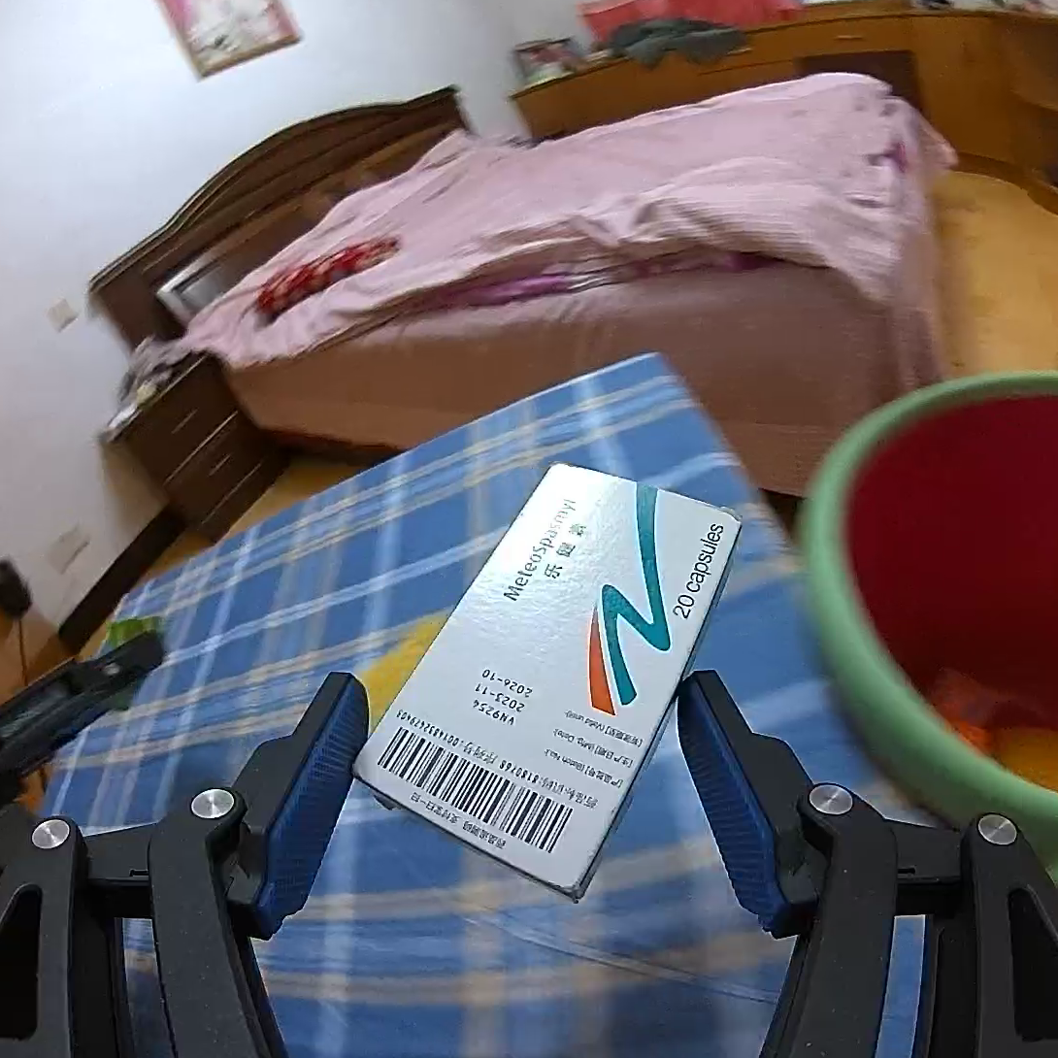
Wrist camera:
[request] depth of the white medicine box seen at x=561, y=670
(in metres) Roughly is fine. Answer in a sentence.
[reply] The white medicine box seen at x=561, y=670 is at a depth of 0.11 m.
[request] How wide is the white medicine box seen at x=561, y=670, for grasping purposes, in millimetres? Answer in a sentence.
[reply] A gripper closing on the white medicine box seen at x=561, y=670 needs an opening of about 45 mm.
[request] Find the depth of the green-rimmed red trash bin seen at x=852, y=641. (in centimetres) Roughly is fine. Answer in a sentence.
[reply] The green-rimmed red trash bin seen at x=852, y=641 appears at a camera distance of 18 cm.
